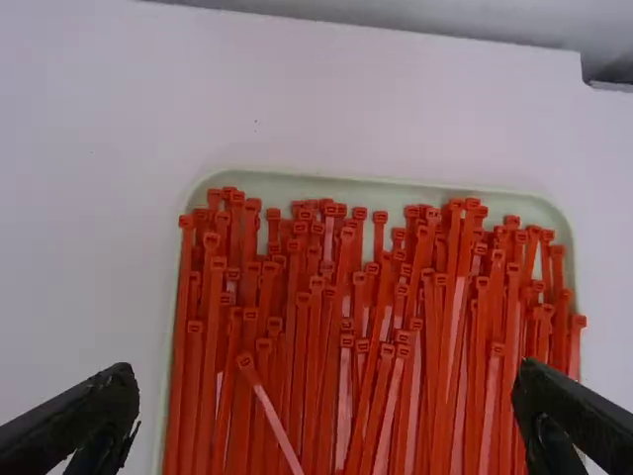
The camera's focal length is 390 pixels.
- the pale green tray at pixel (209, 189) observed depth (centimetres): 25
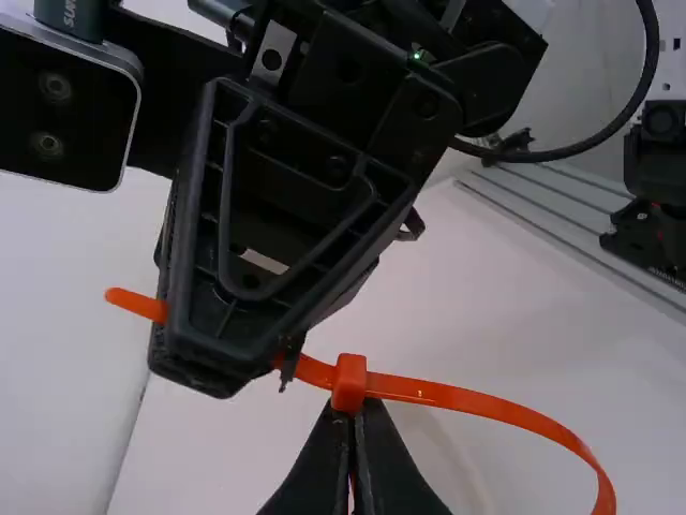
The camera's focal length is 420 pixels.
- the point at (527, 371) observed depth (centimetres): 43
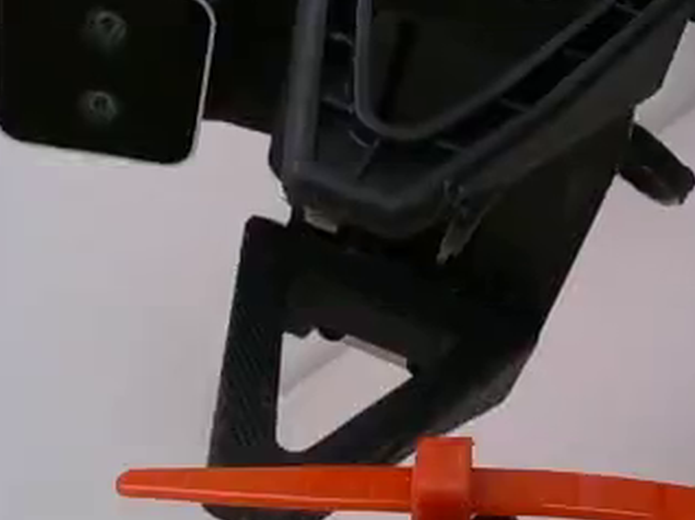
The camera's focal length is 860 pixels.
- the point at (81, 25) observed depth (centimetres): 17
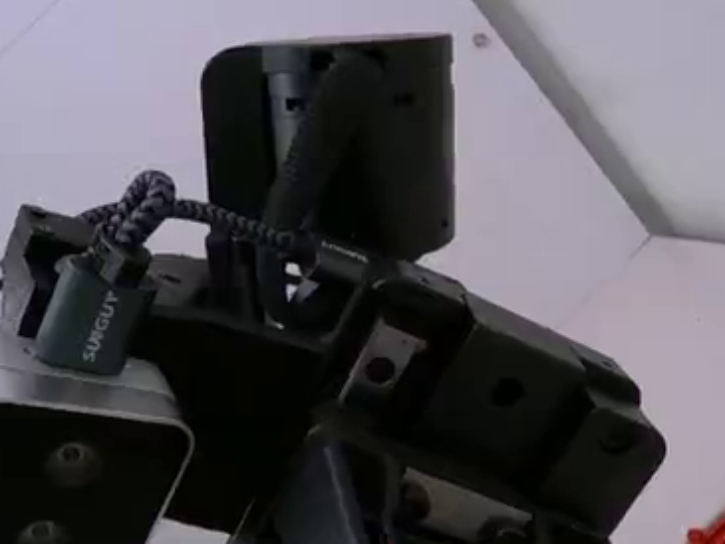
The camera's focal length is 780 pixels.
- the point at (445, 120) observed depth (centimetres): 22
